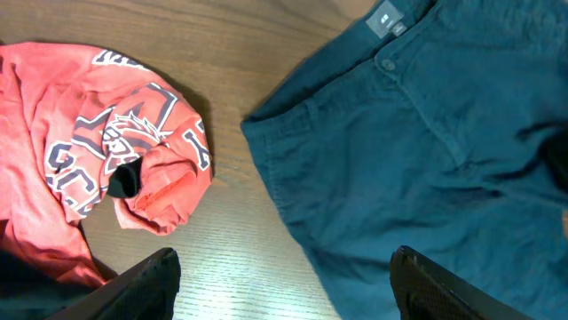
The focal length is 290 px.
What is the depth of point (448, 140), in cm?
36.4
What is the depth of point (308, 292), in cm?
34.2
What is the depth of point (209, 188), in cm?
33.8
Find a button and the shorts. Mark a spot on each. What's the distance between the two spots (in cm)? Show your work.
Button: pixel (387, 63), depth ≈ 36.1 cm
Shorts: pixel (397, 133), depth ≈ 36.2 cm
Difference in the image plane ≈ 8.9 cm
Depth difference = 36.2 - 36.1 = 0.1 cm
Straight-line distance = sqrt(difference in the image plane^2 + depth difference^2) = sqrt(8.9^2 + 0.1^2) = 8.9 cm
